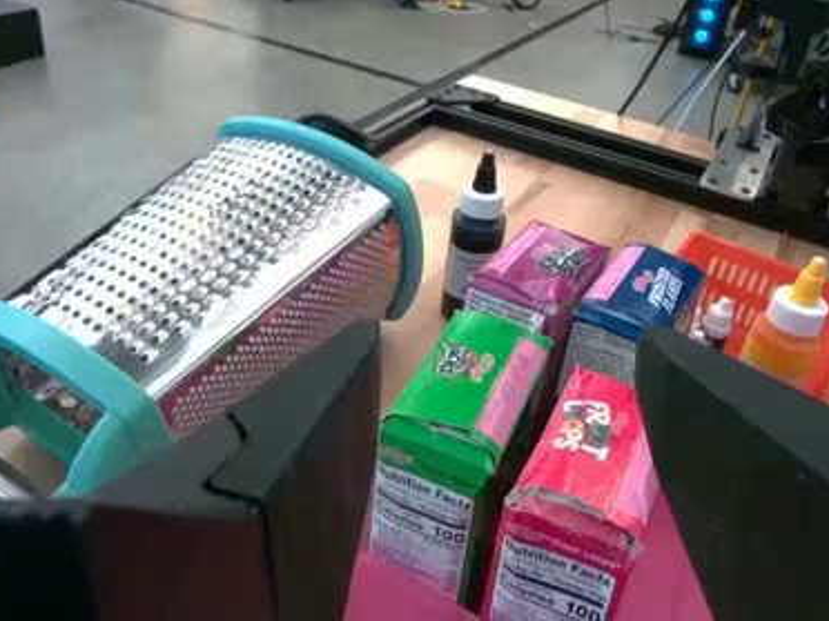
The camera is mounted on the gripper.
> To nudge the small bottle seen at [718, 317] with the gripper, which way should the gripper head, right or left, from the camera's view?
right
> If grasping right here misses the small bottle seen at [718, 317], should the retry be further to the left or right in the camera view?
right
